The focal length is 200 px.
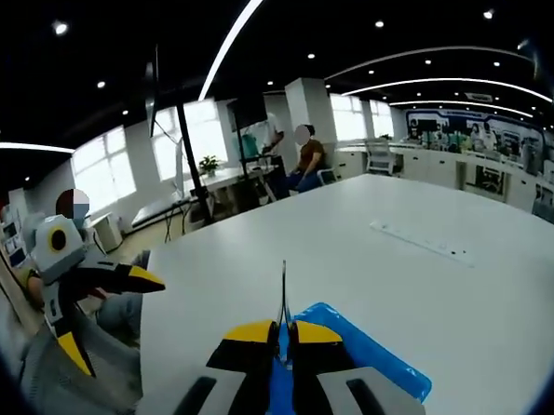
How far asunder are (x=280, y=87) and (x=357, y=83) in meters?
1.87

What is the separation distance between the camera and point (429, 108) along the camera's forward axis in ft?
13.73

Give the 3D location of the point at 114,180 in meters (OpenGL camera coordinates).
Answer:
(-3.332, 0.640, -3.017)

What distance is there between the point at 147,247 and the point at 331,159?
9.268 feet

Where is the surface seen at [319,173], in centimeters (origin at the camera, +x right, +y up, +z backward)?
(45.7, 37.0, -206.3)

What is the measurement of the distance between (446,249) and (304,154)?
204.1cm

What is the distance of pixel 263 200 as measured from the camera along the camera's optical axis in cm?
256.9

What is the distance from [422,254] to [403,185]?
0.56m

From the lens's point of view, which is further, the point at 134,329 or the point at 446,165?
the point at 446,165

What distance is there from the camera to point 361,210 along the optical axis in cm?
57.1

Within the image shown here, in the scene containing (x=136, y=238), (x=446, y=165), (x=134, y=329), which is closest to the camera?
(x=134, y=329)

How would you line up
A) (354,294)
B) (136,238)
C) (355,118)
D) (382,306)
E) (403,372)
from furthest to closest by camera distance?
(355,118)
(136,238)
(354,294)
(382,306)
(403,372)

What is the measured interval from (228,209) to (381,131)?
5330mm

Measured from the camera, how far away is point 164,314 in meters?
0.28

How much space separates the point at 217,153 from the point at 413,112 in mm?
6088

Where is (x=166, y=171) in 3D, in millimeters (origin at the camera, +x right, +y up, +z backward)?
(-2271, 780, -3553)

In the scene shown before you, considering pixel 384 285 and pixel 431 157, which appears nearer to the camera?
pixel 384 285

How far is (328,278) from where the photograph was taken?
12.51 inches

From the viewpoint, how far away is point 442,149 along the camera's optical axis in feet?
10.74

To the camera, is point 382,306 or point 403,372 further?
point 382,306

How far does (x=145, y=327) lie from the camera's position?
246mm

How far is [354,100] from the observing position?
186.31 inches

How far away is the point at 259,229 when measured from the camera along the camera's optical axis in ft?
1.90
